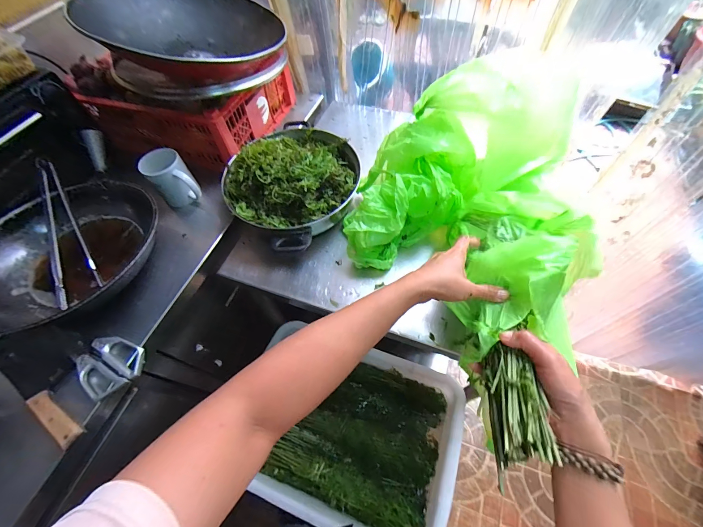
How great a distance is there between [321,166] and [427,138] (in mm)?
195

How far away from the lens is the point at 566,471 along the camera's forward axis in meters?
0.28

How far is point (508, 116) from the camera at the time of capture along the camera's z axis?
1.483 feet

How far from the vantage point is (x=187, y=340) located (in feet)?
2.43

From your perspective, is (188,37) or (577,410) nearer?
(577,410)

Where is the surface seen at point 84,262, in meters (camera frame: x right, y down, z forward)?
(-0.473, -0.001, 0.541)

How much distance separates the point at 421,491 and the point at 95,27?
1.12 meters

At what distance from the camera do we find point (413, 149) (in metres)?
0.49

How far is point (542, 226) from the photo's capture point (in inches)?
15.25

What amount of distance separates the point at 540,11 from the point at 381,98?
37.5 centimetres

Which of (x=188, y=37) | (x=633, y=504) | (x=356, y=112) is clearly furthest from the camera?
(x=633, y=504)

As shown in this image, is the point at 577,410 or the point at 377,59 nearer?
the point at 577,410

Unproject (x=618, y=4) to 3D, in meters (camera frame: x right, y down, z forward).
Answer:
(0.445, -0.432, 0.508)

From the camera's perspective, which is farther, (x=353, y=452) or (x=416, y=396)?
(x=416, y=396)

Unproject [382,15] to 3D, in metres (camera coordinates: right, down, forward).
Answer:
(0.064, -0.513, 0.631)

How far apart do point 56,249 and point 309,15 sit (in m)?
0.72

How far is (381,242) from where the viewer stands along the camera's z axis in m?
0.51

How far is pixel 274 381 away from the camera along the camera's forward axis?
25.2cm

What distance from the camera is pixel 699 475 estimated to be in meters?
1.00

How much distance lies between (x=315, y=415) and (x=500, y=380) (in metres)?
0.53

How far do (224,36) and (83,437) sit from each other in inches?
34.11

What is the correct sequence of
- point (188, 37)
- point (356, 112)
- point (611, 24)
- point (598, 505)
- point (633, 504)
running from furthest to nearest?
1. point (633, 504)
2. point (356, 112)
3. point (188, 37)
4. point (611, 24)
5. point (598, 505)

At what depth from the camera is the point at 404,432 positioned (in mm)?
698
